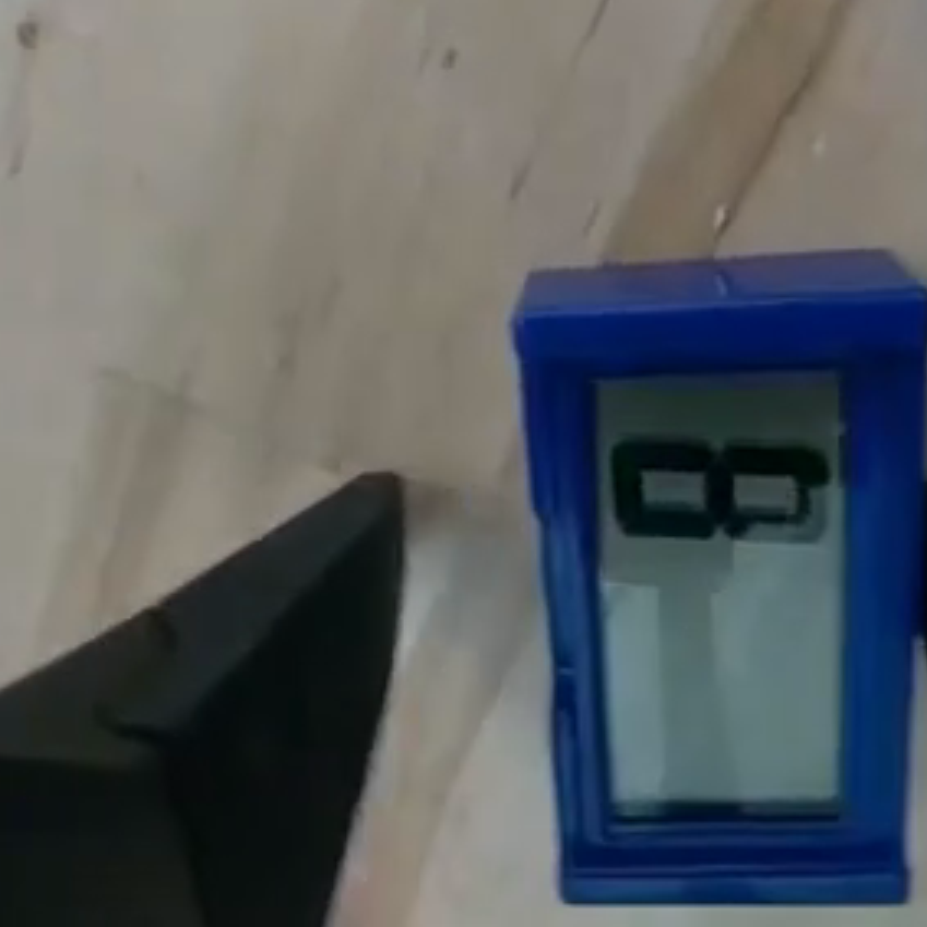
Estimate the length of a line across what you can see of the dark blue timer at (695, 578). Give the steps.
Physical size: about 3.2 cm
Edge pixels: (545, 578), (918, 578)
Size in pixels = 918 - 545 = 373 px
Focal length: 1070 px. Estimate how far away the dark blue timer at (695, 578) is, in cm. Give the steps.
Depth = focal length * physical size / size in pixels = 1070 * 3.2 / 373 = 9.2 cm
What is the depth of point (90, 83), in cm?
9.7
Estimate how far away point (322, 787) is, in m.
0.078
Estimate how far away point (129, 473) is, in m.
0.108
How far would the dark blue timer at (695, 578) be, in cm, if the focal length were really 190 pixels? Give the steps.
Depth = focal length * physical size / size in pixels = 190 * 3.2 / 373 = 1.6 cm
